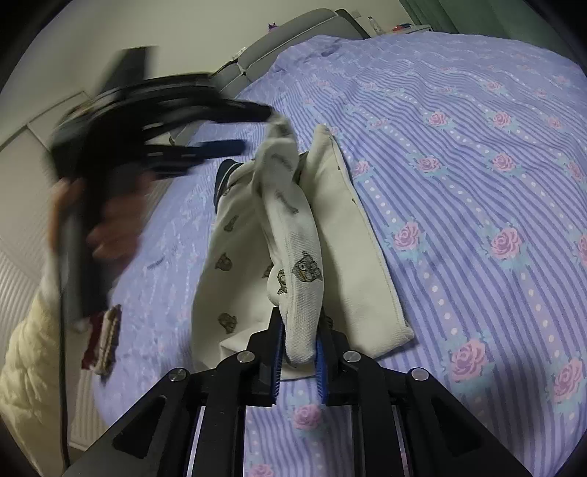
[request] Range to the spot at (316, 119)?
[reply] approx. 297 mm
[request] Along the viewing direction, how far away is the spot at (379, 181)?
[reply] approx. 165 mm
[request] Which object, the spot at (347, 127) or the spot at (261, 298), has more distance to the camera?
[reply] the spot at (347, 127)
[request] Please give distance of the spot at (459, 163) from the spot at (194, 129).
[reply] approx. 1997 mm
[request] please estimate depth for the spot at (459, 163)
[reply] approx. 125 mm
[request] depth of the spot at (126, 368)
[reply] approx. 326 mm
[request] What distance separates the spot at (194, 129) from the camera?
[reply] approx. 1564 mm
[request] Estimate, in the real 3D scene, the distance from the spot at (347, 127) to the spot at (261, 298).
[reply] approx. 208 mm
